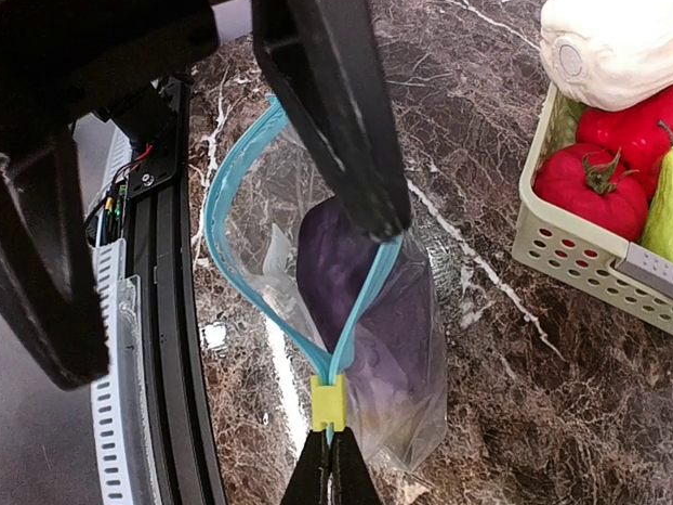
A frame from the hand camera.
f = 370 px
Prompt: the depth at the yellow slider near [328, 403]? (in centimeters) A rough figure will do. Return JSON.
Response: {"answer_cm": 9}

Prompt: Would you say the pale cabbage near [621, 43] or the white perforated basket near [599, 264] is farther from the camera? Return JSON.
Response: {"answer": "white perforated basket"}

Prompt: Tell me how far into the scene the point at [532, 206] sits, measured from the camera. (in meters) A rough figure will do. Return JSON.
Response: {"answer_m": 0.16}

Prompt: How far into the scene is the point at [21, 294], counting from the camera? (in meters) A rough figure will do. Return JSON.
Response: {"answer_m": 0.04}

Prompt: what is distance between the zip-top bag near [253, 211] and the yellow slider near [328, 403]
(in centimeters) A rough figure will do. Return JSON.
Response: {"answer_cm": 25}

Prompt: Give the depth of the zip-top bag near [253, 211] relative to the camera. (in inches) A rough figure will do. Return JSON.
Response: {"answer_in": 12}

